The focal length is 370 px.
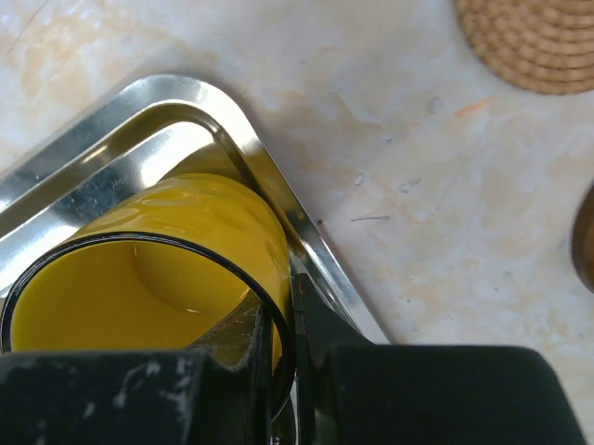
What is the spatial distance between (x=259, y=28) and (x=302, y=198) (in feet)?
0.257

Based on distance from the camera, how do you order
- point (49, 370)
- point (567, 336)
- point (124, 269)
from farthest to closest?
point (567, 336)
point (124, 269)
point (49, 370)

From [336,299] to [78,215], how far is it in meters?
0.143

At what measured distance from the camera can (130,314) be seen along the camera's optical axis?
153 mm

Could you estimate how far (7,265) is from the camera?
0.197 meters

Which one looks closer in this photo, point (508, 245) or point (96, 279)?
point (96, 279)

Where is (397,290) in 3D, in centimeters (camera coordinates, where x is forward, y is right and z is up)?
(20.3, 5.6, -3.6)

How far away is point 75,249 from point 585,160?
0.216 m

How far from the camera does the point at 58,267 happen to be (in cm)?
11.1

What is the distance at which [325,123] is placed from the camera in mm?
168

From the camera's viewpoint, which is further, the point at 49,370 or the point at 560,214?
the point at 560,214

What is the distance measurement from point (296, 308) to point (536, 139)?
0.146m

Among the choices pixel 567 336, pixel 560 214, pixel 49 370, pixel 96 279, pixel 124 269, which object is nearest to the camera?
pixel 49 370

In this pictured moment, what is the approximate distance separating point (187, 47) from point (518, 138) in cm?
15.6

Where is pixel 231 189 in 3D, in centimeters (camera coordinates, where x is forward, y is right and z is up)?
(15.5, -2.8, 1.5)

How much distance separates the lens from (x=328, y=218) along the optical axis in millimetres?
186

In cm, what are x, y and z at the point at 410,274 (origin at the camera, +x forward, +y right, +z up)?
(19.9, 6.2, -2.7)

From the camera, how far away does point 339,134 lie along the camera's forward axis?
169 millimetres

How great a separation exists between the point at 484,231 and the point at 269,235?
11.9cm

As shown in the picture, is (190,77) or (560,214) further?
(560,214)

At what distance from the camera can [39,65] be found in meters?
0.158

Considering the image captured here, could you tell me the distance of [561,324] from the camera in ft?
0.694

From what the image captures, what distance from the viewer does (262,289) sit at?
102 millimetres
